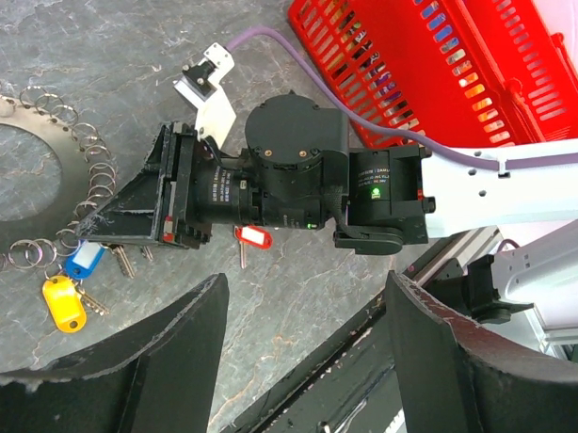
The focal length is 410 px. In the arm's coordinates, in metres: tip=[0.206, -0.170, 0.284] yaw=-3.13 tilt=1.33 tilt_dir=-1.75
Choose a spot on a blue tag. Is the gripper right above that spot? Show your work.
Blue tag: pixel (81, 263)
Where the gripper would land: (120, 343)
Gap right in the image ≈ -0.044 m
Gap up in the image ≈ 0.063 m
Image right, in the arm's axes = (cos(yaw), sin(yaw)) = (cos(-3.13), sin(-3.13)) = (-1.000, -0.012)
Image up, in the arm's axes = (-sin(yaw), cos(yaw)) = (0.012, -1.000)
Move = gap right × image right + gap up × image up = -0.044 × (-1.000, -0.012) + 0.063 × (0.012, -1.000) = (0.045, -0.062) m
New position = tip + move = (0.206, -0.170) + (0.045, -0.062) = (0.251, -0.232) m
Length of the move = √(0.045² + (-0.062)²) = 0.077 m
Lined up (within 0.02 m)? 0.077 ≥ 0.02, so no
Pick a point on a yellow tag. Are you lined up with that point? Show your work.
Yellow tag: pixel (62, 296)
Where the gripper would land: (120, 343)
Gap right in the image ≈ -0.053 m
Gap up in the image ≈ 0.033 m
Image right, in the arm's axes = (cos(yaw), sin(yaw)) = (cos(-3.13), sin(-3.13)) = (-1.000, -0.012)
Image up, in the arm's axes = (-sin(yaw), cos(yaw)) = (0.012, -1.000)
Move = gap right × image right + gap up × image up = -0.053 × (-1.000, -0.012) + 0.033 × (0.012, -1.000) = (0.053, -0.032) m
New position = tip + move = (0.206, -0.170) + (0.053, -0.032) = (0.259, -0.202) m
Length of the move = √(0.053² + (-0.032)²) = 0.062 m
Lined up (within 0.02 m)? 0.062 ≥ 0.02, so no
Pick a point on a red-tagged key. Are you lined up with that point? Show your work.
Red-tagged key: pixel (262, 240)
Where the gripper would land: (120, 343)
Gap right in the image ≈ 0.136 m
Gap up in the image ≈ 0.125 m
Image right, in the arm's axes = (cos(yaw), sin(yaw)) = (cos(-3.13), sin(-3.13)) = (-1.000, -0.012)
Image up, in the arm's axes = (-sin(yaw), cos(yaw)) = (0.012, -1.000)
Move = gap right × image right + gap up × image up = 0.136 × (-1.000, -0.012) + 0.125 × (0.012, -1.000) = (-0.135, -0.127) m
New position = tip + move = (0.206, -0.170) + (-0.135, -0.127) = (0.071, -0.297) m
Length of the move = √((-0.135)² + (-0.127)²) = 0.185 m
Lined up (within 0.02 m)? 0.185 ≥ 0.02, so no
